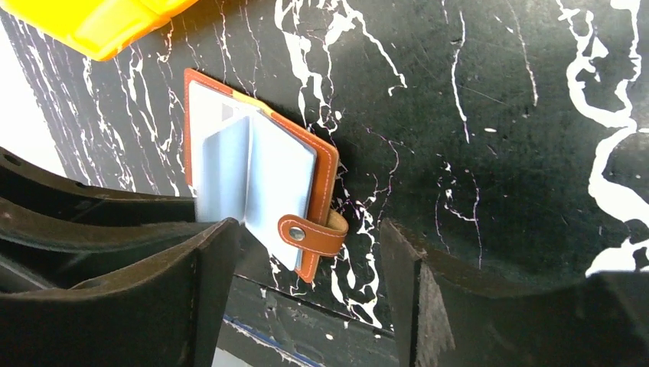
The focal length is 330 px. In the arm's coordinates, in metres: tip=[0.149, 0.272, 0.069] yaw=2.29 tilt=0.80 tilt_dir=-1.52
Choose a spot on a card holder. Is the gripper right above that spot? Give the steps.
Card holder: pixel (316, 232)
Going straight down, the gripper lands at: (372, 186)
Gap right in the picture ~ -0.016 m
Gap up in the picture ~ -0.022 m
Picture right, in the arm's axes = (cos(yaw), sin(yaw)) = (cos(2.29), sin(2.29)) = (-0.659, 0.752)
Picture up, in the arm's axes = (-sin(yaw), cos(yaw)) = (-0.752, -0.659)
Move = gap right * picture right + gap up * picture up = -0.016 * (-0.659, 0.752) + (-0.022) * (-0.752, -0.659) = (0.027, 0.002) m
Target = tip + move = (0.149, 0.272) + (0.027, 0.002) = (0.176, 0.274) m
Distance to move = sqrt(0.027**2 + 0.002**2) = 0.027 m
Lined up (within 0.02 m)? 0.027 >= 0.02, so no
